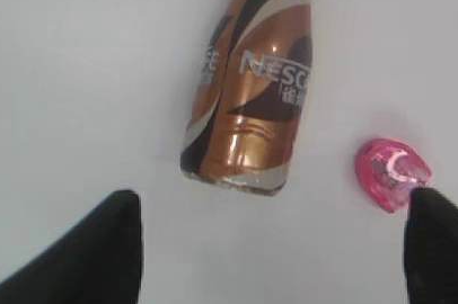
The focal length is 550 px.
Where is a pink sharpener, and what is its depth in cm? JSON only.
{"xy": [392, 172], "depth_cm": 32.2}
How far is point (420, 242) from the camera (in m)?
0.108
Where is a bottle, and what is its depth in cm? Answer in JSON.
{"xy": [258, 83], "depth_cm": 27.0}
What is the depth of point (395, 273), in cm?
33.8
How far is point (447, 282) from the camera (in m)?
0.096
